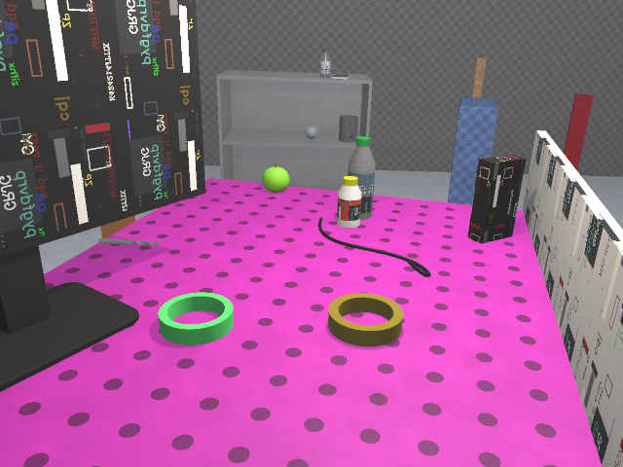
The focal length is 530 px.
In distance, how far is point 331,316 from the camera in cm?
70.5

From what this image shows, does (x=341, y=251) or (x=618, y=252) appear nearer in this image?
(x=618, y=252)

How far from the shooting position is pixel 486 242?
1022 mm

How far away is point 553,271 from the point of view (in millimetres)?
813

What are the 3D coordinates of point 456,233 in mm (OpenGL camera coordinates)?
(294, -1, -1063)

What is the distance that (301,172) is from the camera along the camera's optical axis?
2674mm

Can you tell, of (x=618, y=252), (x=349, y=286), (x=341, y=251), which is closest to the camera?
(x=618, y=252)

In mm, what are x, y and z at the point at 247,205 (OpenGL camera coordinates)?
(-143, 63, -1195)

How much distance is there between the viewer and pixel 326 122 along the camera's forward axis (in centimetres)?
257.9

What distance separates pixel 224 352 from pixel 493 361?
1.108 feet

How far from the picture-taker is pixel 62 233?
27.28 inches

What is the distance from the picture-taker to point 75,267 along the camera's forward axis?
0.884 metres

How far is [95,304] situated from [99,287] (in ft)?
0.237

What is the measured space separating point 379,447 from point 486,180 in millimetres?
612

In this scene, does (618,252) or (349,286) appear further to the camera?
(349,286)

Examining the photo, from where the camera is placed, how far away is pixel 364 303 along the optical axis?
0.759 meters

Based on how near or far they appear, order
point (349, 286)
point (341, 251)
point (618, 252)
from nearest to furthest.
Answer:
point (618, 252)
point (349, 286)
point (341, 251)

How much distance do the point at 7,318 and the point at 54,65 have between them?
316mm

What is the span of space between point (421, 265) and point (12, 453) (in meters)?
0.635

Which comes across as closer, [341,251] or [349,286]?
[349,286]

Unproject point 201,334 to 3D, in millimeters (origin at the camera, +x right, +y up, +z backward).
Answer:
(-139, -128, -676)

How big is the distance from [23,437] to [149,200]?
0.367 m

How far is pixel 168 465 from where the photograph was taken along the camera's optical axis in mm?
496
